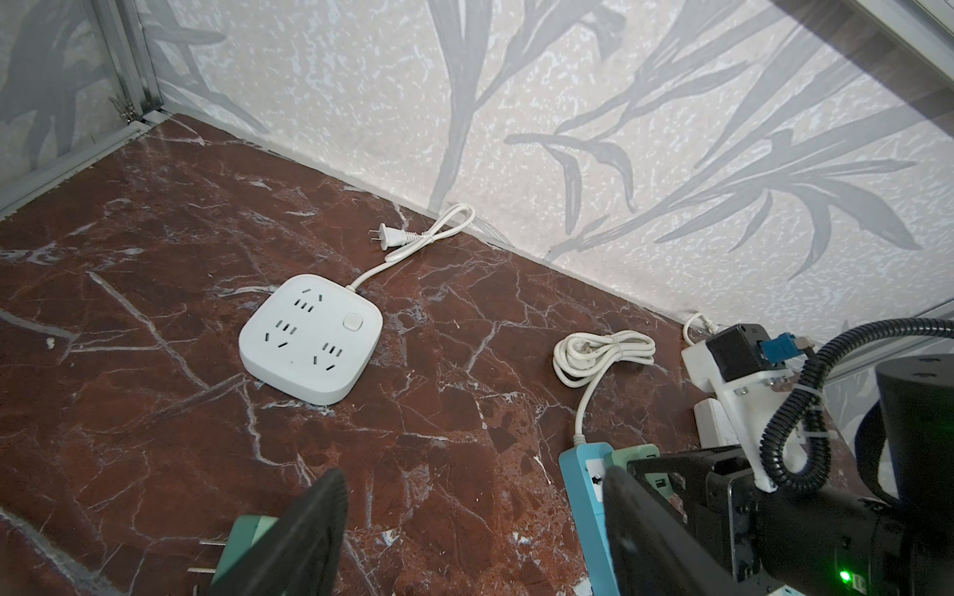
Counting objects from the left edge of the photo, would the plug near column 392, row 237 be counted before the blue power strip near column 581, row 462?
yes
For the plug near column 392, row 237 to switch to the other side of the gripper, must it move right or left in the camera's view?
right
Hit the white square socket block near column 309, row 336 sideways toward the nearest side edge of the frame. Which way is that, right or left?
left
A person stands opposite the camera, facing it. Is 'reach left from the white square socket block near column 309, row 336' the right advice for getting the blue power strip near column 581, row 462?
yes
